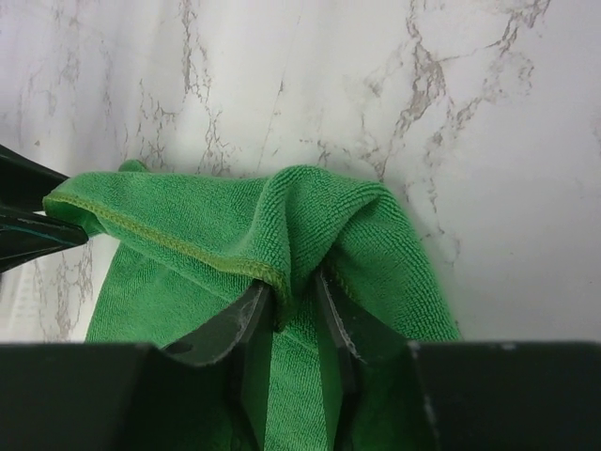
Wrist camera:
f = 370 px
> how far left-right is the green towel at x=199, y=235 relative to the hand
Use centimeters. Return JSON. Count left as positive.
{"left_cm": 4.4}
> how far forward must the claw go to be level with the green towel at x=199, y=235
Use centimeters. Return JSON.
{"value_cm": 2.6}
